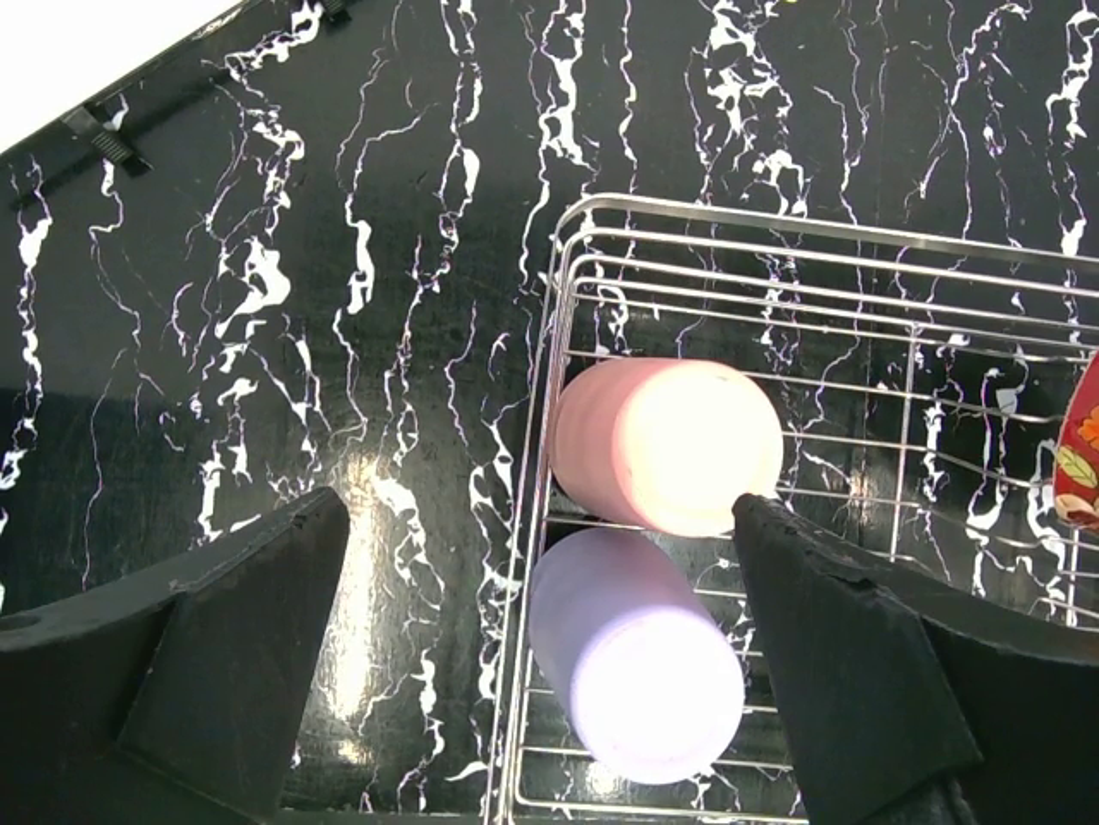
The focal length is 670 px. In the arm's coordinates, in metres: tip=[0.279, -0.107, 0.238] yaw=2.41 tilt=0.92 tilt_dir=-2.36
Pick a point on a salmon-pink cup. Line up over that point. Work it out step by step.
Salmon-pink cup: at (658, 439)
Going straight down, the gripper lands at: (513, 473)
Error right in the picture ≈ 0.043 m
Error up in the picture ≈ 0.017 m
Picture right, in the arm's axes = (cos(yaw), sin(yaw)) = (cos(2.41), sin(2.41)) = (-0.744, 0.668)
Picture up, in the arm's axes = (-sin(yaw), cos(yaw)) = (-0.668, -0.744)
Move = error right × picture right + error up × picture up = 0.043 × (-0.744, 0.668) + 0.017 × (-0.668, -0.744) = (-0.043, 0.016) m
Goal = tip + move = (0.279, -0.107) + (-0.043, 0.016) = (0.236, -0.091) m
Distance to move = √((-0.043)² + 0.016²) = 0.046 m
Lined up before moving (within 0.02 m)? 0.046 ≥ 0.02, so no
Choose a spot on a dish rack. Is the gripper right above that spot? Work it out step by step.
Dish rack: at (917, 361)
Going straight down, the gripper lands at: (513, 473)
Error right in the picture ≈ 0.240 m
Error up in the picture ≈ 0.069 m
Picture right, in the arm's axes = (cos(yaw), sin(yaw)) = (cos(2.41), sin(2.41)) = (-0.744, 0.668)
Picture up, in the arm's axes = (-sin(yaw), cos(yaw)) = (-0.668, -0.744)
Move = error right × picture right + error up × picture up = 0.240 × (-0.744, 0.668) + 0.069 × (-0.668, -0.744) = (-0.225, 0.109) m
Goal = tip + move = (0.279, -0.107) + (-0.225, 0.109) = (0.054, 0.002) m
Distance to move = √((-0.225)² + 0.109²) = 0.250 m
Lined up (within 0.02 m)? 0.250 ≥ 0.02, so no
